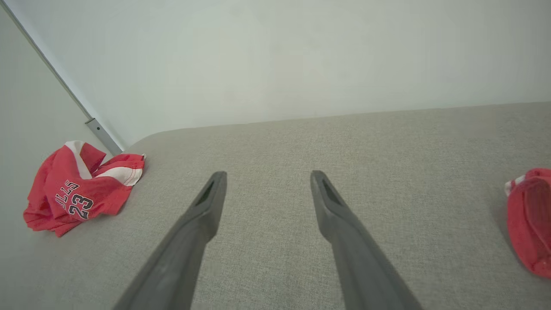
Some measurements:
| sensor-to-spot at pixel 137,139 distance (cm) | 95.1 |
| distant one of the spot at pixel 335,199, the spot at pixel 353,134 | spot at pixel 353,134 |
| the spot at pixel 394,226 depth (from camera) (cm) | 20.3 |
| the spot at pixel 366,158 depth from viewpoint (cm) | 28.5 |
